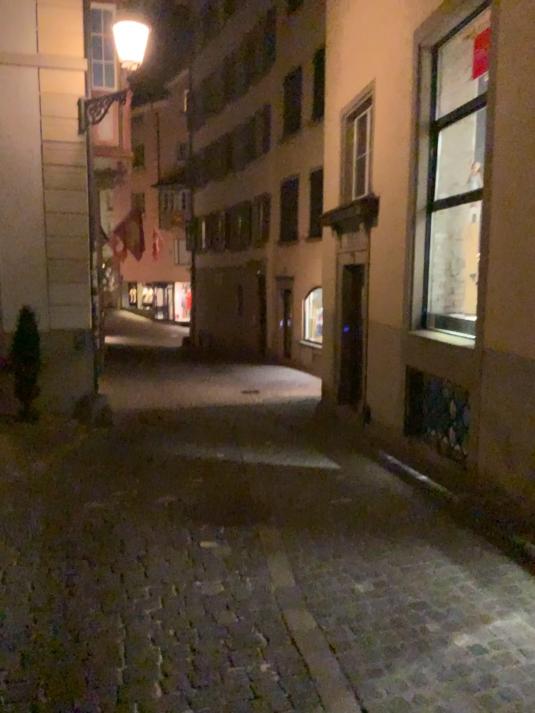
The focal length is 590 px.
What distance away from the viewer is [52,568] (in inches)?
142

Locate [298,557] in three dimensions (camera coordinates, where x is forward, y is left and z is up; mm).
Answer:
(3865, -207, -1357)

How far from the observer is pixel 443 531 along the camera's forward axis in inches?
168

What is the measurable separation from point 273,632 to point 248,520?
161 cm

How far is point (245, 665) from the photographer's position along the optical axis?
8.75 ft

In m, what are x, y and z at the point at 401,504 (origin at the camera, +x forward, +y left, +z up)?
(4.86, -1.10, -1.27)

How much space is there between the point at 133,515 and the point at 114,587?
1269 millimetres

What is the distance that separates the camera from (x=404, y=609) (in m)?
3.16

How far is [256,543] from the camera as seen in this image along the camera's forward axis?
4121mm

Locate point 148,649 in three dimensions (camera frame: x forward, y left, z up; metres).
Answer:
(2.78, 0.56, -1.41)

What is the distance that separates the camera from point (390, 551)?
391cm

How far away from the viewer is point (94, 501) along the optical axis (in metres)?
4.91

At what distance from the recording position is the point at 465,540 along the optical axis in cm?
409

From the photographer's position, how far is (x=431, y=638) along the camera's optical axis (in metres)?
2.89
